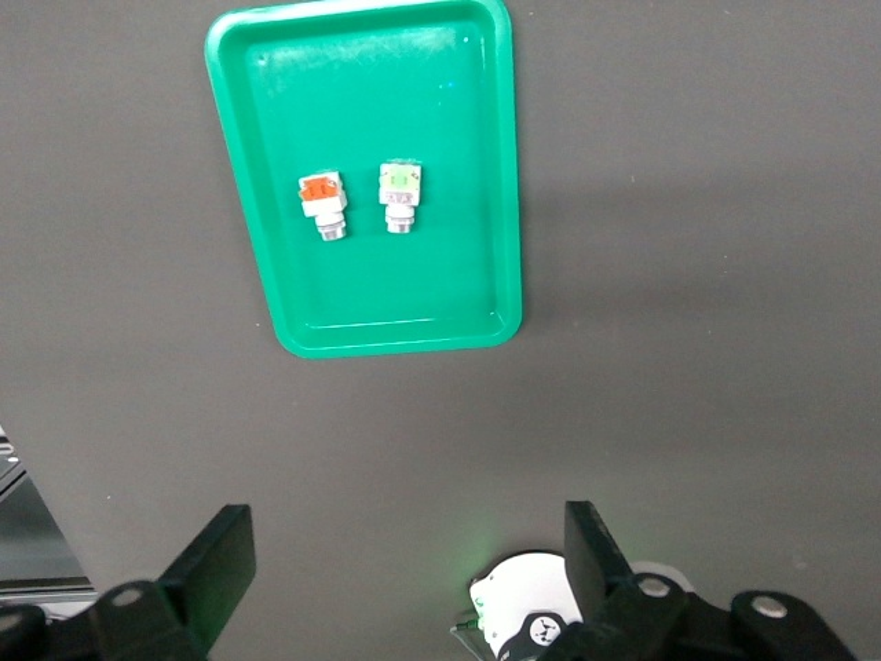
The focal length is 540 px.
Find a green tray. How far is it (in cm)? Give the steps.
Position in the image: (347, 86)
Endpoints: (239, 184), (515, 166)
Apparent size = √((515 - 239)² + (184 - 166)²) = 277 px
Real size ≈ 26.2 cm
Depth = focal length · real size / apparent size = 540 · 26.2 / 277 = 51.1 cm
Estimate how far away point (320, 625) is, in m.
0.840
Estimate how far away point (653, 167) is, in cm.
51.4
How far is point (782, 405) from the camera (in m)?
0.626
